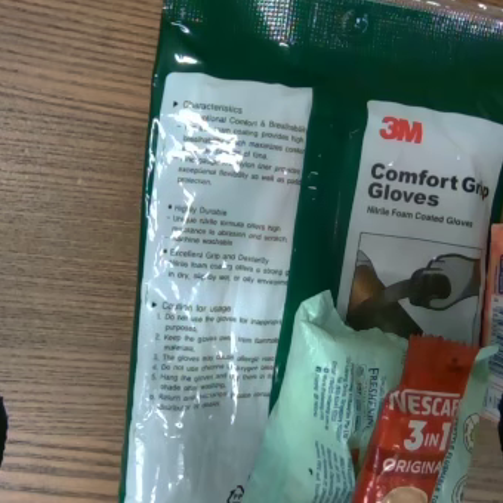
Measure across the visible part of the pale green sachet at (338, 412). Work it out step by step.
Physical size ≈ 3.1 cm
Opposite edges: (280, 395), (375, 423)
Size in the image = √((375 - 280)² + (423 - 395)²) = 99 px
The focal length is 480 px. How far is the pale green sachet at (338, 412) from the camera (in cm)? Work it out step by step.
Distance = focal length · physical size / size in the image = 480 · 3.1 / 99 = 15.0 cm
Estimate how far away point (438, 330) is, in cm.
18.0
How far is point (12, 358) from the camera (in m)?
0.173
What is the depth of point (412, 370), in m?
0.139
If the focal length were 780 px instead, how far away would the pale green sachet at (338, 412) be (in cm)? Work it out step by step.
Distance = focal length · physical size / size in the image = 780 · 3.1 / 99 = 24.4 cm
